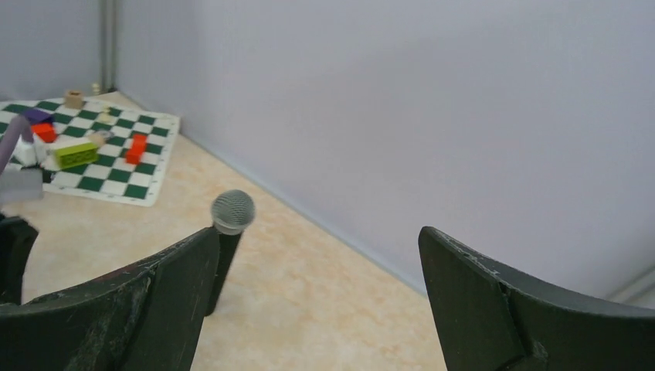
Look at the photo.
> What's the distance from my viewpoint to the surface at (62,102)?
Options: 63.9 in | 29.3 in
29.3 in
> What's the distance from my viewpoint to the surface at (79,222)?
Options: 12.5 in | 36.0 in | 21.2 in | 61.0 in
21.2 in
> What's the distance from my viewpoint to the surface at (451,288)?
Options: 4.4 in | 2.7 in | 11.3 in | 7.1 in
4.4 in
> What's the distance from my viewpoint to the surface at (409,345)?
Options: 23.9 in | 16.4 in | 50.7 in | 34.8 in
23.9 in
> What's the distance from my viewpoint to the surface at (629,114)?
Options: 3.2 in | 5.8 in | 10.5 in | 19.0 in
19.0 in
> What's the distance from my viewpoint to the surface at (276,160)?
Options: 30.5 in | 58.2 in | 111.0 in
30.5 in
